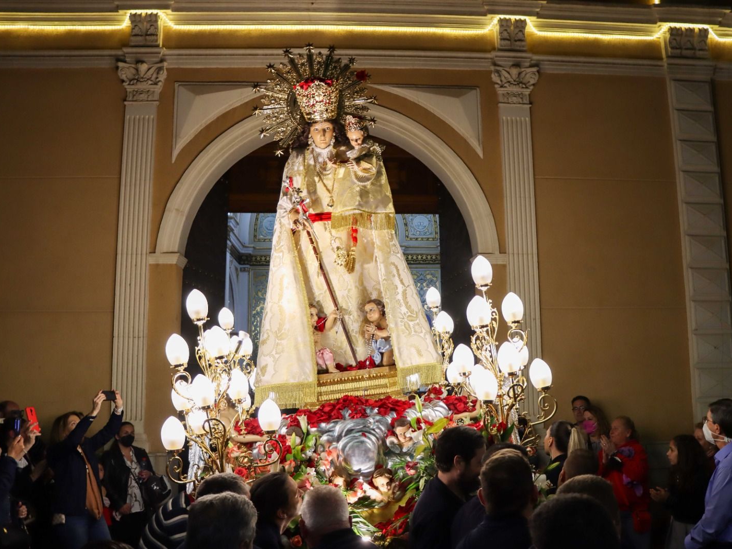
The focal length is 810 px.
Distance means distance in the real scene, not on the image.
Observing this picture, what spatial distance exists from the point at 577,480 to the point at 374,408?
7.58ft

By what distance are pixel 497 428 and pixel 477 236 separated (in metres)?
4.64

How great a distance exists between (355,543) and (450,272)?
283 inches

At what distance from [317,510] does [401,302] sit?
2565mm

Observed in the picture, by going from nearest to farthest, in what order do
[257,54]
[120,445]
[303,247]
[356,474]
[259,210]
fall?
[356,474] < [303,247] < [120,445] < [257,54] < [259,210]

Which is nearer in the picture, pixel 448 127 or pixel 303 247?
pixel 303 247

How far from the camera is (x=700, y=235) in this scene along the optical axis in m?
8.66

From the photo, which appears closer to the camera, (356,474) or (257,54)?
(356,474)

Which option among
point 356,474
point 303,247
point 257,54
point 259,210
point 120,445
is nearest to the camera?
point 356,474

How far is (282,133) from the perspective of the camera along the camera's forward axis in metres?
5.51

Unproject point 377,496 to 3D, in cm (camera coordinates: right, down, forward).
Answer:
(6, 117, 426)

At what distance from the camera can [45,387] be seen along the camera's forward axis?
804 cm

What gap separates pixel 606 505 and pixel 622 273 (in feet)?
21.1

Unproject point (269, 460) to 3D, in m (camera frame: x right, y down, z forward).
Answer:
(-0.52, 1.00, 4.35)

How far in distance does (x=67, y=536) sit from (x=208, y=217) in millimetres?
4612

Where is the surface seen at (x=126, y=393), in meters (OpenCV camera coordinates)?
(-2.35, 1.17, 7.97)

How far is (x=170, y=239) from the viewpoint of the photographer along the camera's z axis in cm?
838

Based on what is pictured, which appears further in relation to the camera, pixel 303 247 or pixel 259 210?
pixel 259 210

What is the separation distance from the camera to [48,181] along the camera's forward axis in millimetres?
8427

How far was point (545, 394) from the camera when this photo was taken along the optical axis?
14.0 feet

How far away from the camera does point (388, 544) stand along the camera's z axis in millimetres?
3950

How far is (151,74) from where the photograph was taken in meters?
8.57

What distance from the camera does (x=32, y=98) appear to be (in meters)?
8.57
